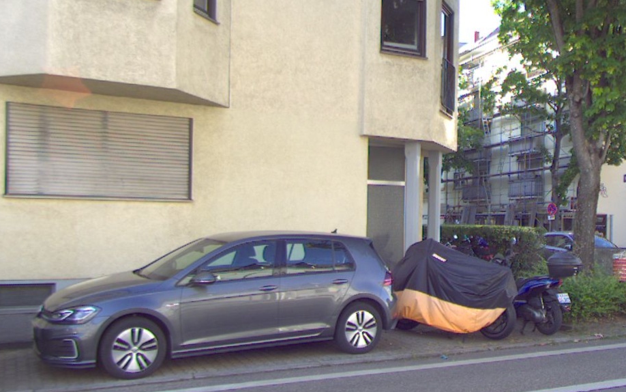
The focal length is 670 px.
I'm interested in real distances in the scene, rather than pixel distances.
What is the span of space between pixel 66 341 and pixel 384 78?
24.1 ft

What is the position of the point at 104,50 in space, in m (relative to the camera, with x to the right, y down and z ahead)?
(-2.77, -1.89, 9.84)

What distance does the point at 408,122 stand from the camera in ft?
41.0

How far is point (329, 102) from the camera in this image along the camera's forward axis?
1214 centimetres

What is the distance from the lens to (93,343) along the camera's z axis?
7.16 meters

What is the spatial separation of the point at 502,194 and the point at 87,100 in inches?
1518

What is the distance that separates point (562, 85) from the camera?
10.6m

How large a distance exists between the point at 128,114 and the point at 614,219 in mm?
33440

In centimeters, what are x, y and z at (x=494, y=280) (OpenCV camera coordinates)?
(247, 110, 886)

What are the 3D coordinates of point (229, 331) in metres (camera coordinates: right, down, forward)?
(-0.89, 1.44, 7.59)

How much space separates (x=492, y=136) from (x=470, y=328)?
39.5 metres

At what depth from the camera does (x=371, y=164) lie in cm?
1518

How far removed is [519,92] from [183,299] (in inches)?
1253

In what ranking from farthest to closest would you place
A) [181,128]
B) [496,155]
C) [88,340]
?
[496,155] > [181,128] > [88,340]

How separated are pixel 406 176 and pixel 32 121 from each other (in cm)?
624

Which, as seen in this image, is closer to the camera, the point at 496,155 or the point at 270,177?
the point at 270,177

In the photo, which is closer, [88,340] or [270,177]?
[88,340]

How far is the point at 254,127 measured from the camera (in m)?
11.6

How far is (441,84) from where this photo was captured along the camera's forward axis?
532 inches

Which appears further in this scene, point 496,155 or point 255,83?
point 496,155

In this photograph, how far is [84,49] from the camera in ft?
32.0

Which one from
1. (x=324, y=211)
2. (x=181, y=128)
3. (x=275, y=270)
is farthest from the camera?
(x=324, y=211)

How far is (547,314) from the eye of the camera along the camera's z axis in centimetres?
937
